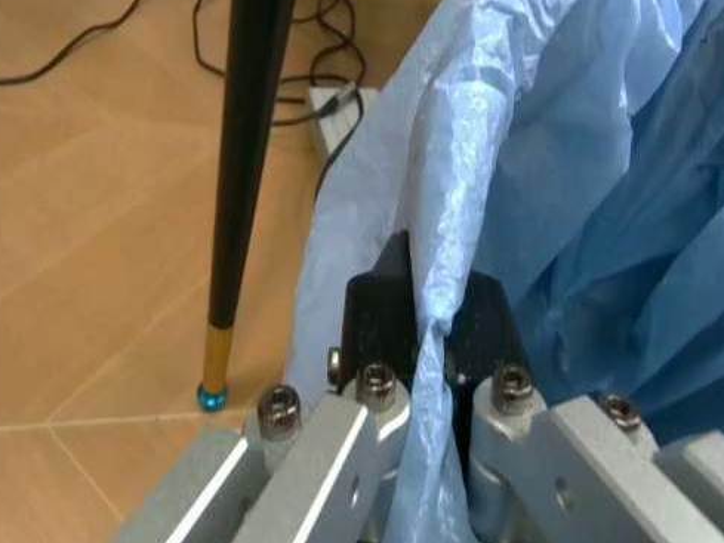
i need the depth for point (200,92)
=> Roughly 0.822 meters
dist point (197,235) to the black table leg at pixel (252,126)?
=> Roughly 0.329 meters
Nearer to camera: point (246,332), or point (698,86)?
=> Point (698,86)
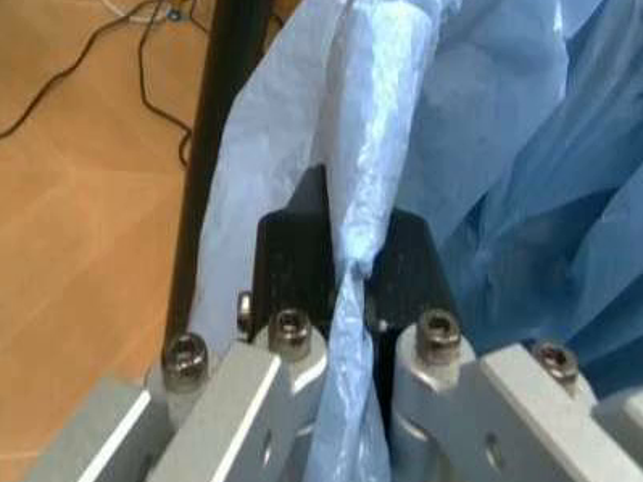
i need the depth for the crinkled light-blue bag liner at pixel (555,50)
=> Roughly 0.145 meters
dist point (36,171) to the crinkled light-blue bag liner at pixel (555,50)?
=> Roughly 0.953 meters
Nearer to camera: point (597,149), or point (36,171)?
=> Point (597,149)
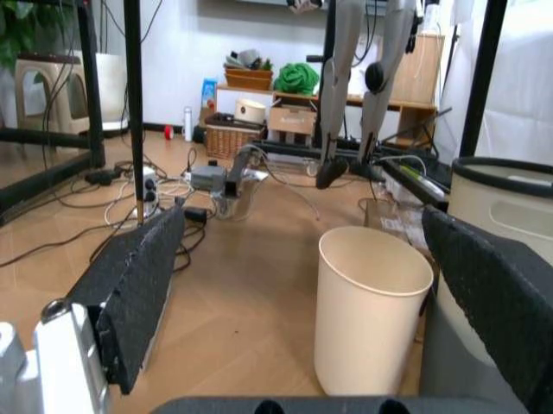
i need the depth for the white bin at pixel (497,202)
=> Roughly 0.374 meters
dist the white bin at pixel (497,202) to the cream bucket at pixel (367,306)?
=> Roughly 0.226 meters
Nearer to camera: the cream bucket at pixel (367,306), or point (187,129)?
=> The cream bucket at pixel (367,306)
